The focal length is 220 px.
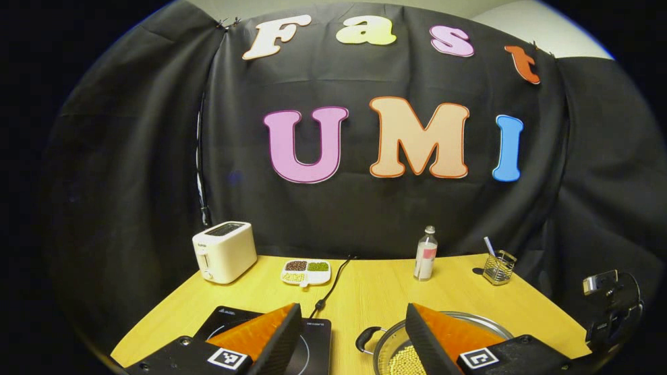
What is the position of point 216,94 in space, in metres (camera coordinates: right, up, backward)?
(-0.510, 0.470, -0.749)

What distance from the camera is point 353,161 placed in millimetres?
700

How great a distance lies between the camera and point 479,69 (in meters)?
0.548

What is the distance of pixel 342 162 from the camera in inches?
27.93

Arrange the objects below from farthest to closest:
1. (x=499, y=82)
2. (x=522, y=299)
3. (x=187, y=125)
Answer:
(x=187, y=125) > (x=499, y=82) > (x=522, y=299)

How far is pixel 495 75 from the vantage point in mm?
534

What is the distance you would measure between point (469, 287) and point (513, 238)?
403 mm

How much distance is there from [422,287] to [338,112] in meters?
0.671

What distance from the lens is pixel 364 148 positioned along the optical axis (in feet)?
2.241

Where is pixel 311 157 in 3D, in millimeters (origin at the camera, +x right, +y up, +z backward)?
(-77, 118, -732)

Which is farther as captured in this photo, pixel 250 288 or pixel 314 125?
pixel 314 125

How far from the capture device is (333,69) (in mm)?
669

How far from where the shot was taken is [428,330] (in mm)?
89

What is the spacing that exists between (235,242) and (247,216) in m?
0.232

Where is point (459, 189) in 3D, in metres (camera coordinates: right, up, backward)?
(0.426, 0.004, -0.645)

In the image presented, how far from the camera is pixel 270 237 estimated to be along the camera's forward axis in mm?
814

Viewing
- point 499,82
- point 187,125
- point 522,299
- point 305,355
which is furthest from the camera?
point 187,125

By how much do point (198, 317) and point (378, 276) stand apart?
0.540 meters

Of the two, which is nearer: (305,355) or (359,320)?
(305,355)

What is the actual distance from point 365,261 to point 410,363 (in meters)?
0.483

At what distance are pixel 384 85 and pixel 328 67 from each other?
0.722 ft

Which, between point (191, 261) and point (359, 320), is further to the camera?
point (191, 261)

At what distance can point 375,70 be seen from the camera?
2.085 ft
